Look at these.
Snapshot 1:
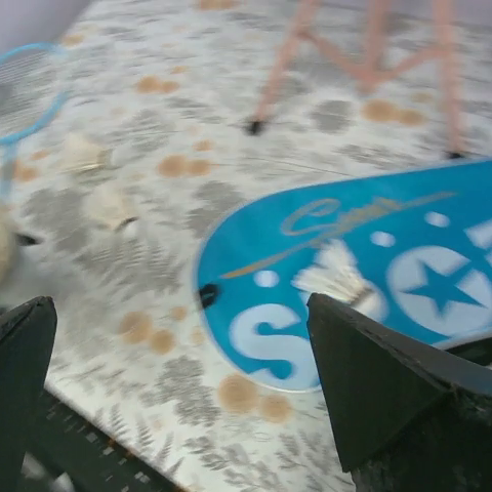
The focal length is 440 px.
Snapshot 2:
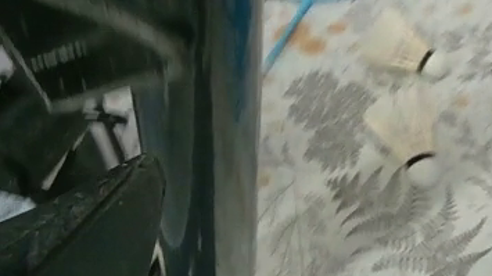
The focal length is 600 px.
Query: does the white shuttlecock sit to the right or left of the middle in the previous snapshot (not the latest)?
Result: left
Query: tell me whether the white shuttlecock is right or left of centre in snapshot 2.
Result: right
